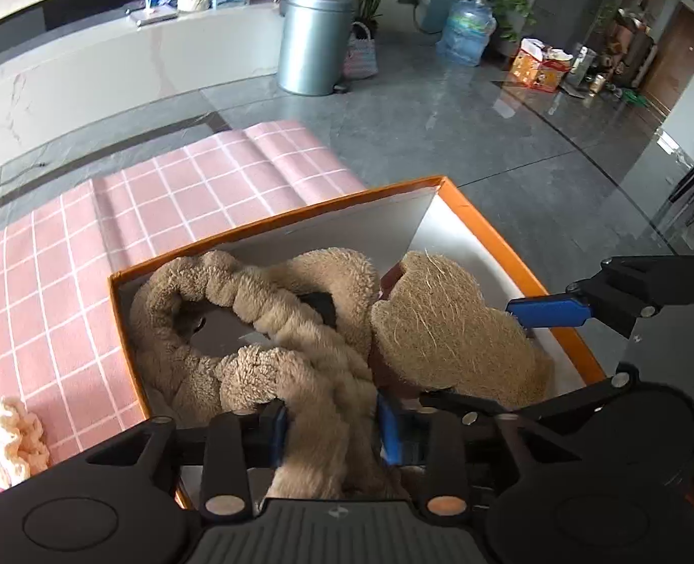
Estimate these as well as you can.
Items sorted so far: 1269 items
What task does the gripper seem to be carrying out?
It seems to be picking up or putting down a soft, fluffy brown item in an open container.
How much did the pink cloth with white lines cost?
The photo can't tell us what the cloth cost.
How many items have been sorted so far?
So far, 1269 items have been sorted.
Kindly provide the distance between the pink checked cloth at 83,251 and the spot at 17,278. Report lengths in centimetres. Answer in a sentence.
Measured in 3D, the distance from the pink checked cloth at 83,251 to the spot at 17,278 is 7.6 centimetres.
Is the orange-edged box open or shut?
Open
